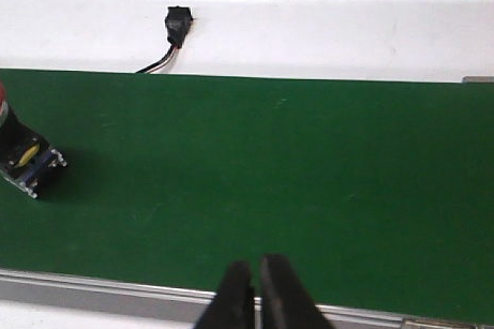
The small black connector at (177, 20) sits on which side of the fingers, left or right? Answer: left
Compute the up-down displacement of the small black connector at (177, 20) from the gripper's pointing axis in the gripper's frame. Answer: up 1.8cm
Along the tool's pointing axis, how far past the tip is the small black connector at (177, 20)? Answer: 38.9cm
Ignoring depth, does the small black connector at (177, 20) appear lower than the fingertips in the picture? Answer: no
